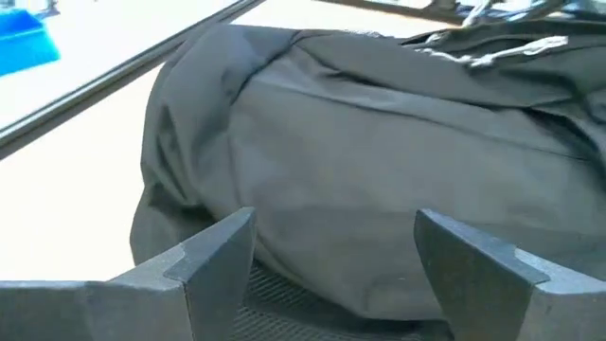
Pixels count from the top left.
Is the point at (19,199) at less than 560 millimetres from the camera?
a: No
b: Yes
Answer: b: Yes
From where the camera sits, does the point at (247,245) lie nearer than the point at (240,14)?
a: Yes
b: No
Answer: a: Yes
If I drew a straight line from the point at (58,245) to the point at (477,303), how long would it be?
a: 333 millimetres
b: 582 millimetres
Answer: a: 333 millimetres
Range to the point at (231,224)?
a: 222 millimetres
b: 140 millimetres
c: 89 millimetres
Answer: c: 89 millimetres
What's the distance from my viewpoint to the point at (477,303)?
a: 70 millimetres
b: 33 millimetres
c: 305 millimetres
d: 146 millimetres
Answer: a: 70 millimetres
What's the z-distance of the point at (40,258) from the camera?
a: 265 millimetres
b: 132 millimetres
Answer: a: 265 millimetres
